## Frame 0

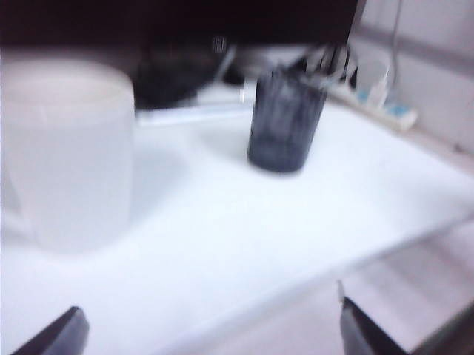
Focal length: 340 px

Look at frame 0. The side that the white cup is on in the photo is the left.
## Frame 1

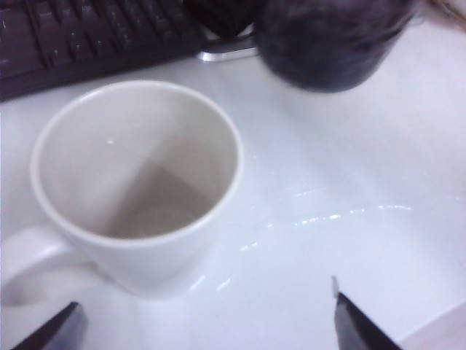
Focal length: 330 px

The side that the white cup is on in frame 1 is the left.
